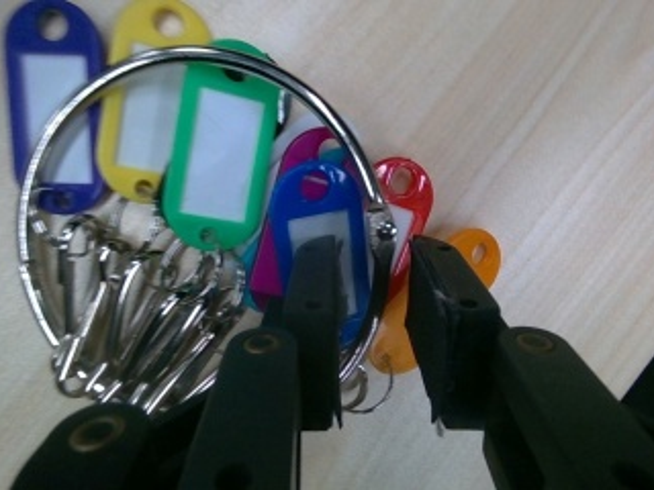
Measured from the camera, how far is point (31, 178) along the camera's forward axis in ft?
0.329

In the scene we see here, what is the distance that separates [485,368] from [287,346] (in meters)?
0.035

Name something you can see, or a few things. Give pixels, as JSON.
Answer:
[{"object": "metal key ring", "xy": [195, 58]}]

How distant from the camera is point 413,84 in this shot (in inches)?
4.68

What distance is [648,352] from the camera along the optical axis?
0.465 ft

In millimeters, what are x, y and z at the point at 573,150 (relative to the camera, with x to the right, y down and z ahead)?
(73, -28, 130)

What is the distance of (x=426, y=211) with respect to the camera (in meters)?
0.119

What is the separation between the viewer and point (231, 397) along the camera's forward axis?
57 millimetres

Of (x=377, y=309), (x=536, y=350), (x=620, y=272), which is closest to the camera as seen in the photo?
(x=536, y=350)

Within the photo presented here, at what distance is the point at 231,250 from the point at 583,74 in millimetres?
112

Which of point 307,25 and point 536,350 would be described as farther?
point 307,25

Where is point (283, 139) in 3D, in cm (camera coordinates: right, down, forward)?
(-1.1, -2.6, 10.8)

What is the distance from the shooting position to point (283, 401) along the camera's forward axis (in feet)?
0.185

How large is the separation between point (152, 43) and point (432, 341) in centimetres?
9.0

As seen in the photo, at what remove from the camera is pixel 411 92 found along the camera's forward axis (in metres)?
0.119

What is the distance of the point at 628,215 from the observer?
13.6 centimetres
